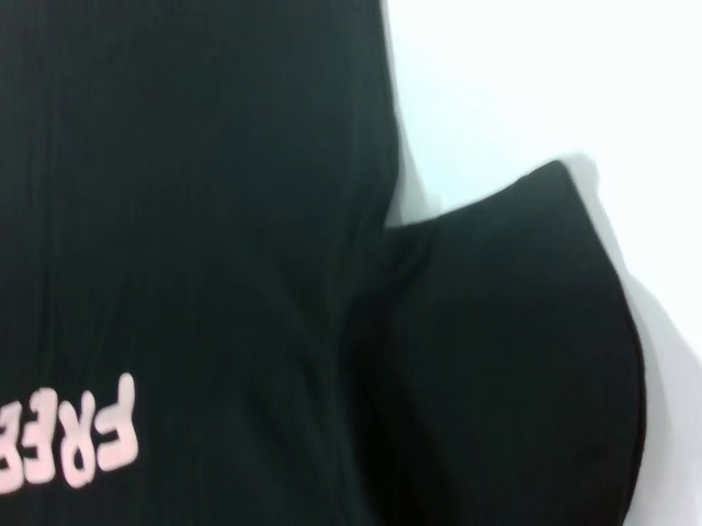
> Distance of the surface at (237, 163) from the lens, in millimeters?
345
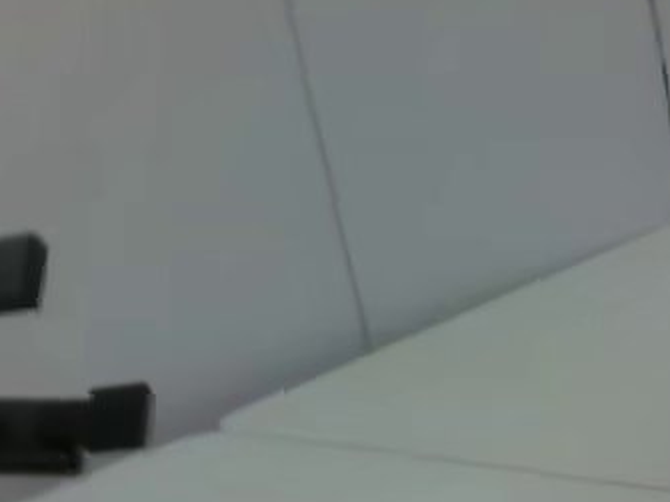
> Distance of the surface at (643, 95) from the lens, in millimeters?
1159
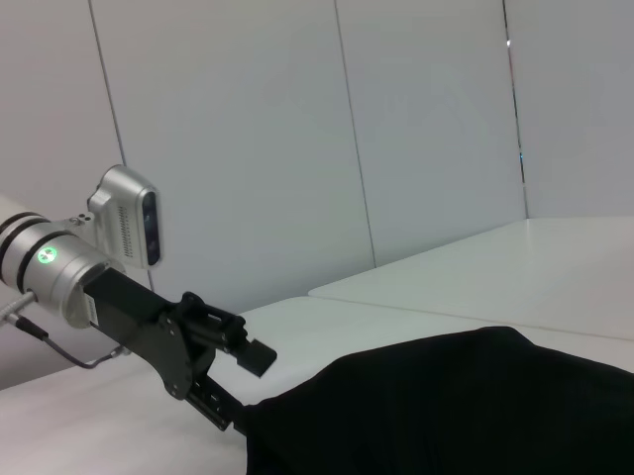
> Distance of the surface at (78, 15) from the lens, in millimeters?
790
